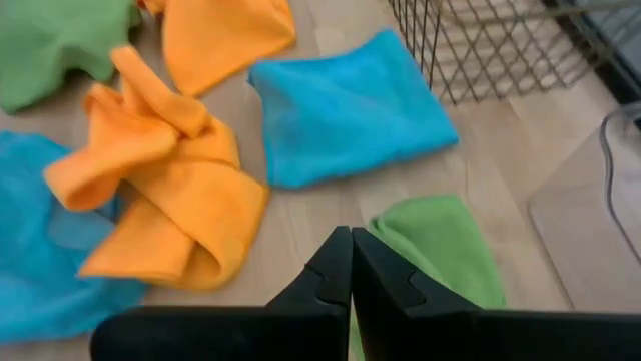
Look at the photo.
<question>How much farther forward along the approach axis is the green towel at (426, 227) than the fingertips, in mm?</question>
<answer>129 millimetres.</answer>
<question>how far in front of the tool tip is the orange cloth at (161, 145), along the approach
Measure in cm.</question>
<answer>16.9 centimetres.</answer>
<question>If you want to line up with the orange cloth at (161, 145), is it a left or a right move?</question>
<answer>Left.</answer>
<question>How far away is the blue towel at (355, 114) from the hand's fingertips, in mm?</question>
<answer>202 millimetres.</answer>
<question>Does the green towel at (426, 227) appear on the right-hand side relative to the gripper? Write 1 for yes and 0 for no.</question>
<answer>1</answer>
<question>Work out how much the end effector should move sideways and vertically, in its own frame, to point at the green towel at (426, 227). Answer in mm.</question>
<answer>69 millimetres to the right; 65 millimetres down.</answer>
